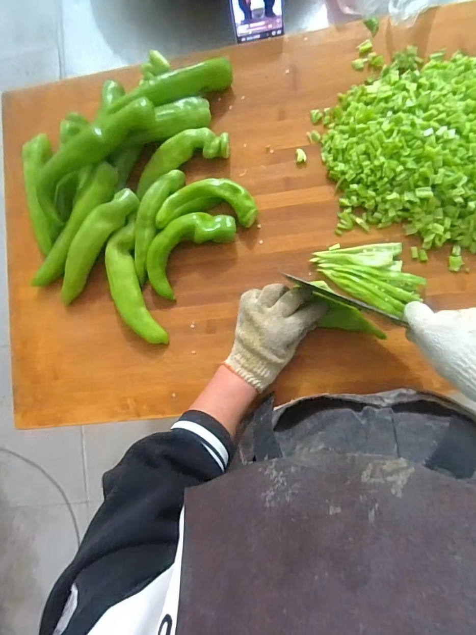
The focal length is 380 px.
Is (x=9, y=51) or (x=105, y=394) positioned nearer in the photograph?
(x=105, y=394)

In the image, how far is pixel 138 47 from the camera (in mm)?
639

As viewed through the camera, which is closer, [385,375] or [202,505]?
[202,505]

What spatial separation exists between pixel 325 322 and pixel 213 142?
0.981 ft

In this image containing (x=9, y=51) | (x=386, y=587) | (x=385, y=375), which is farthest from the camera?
(x=9, y=51)

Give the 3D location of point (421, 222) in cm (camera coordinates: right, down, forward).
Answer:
(24.7, -12.8, 51.2)

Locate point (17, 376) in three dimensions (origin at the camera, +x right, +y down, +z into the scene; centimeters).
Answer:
(-34.1, 9.1, 59.0)

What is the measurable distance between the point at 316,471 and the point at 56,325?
491 millimetres

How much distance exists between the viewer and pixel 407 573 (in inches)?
6.97

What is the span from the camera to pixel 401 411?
1.241 feet

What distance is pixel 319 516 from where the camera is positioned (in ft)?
0.698

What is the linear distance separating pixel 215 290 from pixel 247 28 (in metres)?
0.402

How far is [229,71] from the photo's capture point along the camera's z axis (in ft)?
1.779

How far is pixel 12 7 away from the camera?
5.047ft

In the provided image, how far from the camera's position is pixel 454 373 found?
1.197ft

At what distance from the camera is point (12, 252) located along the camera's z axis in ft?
2.001

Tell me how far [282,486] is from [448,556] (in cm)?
9.5

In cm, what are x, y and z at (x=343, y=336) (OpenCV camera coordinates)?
(14.3, 2.5, 51.8)

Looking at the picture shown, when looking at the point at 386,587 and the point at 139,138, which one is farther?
the point at 139,138

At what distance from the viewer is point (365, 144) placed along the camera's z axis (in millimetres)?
515

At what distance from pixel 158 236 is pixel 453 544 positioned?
463 millimetres

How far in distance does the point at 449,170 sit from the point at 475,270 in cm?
13.9

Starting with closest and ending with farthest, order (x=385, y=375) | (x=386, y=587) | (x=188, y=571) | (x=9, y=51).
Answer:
(x=386, y=587) < (x=188, y=571) < (x=385, y=375) < (x=9, y=51)
